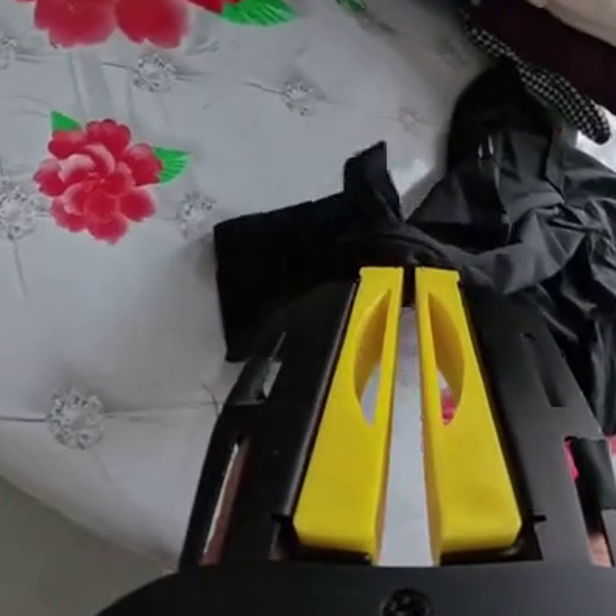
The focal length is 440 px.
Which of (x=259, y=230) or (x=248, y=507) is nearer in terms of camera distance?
(x=248, y=507)

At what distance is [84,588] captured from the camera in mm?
215

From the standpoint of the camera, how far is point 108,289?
0.257 m

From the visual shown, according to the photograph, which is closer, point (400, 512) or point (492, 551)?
point (492, 551)

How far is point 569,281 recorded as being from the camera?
0.465 metres

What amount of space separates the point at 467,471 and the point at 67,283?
0.813 ft

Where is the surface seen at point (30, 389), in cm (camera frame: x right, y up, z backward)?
(-15.9, -4.7, -22.7)

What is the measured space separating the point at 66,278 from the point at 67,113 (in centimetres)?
11.0

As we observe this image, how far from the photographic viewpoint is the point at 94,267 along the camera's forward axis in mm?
254

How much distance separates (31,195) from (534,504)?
29.1 centimetres

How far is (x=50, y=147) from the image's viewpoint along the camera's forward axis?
251mm

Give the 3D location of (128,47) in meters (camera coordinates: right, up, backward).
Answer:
(-0.142, 0.183, -0.281)

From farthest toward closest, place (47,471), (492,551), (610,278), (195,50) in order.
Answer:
(610,278)
(195,50)
(47,471)
(492,551)

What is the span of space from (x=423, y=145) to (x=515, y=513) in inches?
15.60

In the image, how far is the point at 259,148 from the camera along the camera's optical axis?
1.048 feet

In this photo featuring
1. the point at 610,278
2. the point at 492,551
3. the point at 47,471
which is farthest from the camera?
the point at 610,278

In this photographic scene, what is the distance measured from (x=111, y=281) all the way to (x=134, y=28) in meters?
0.191

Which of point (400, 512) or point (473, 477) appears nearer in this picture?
point (473, 477)

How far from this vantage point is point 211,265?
29.0cm

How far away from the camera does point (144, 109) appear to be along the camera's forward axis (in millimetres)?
283

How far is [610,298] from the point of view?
18.36 inches

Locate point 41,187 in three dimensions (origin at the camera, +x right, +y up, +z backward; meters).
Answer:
(-0.168, 0.068, -0.245)

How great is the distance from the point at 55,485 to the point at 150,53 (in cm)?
29.0
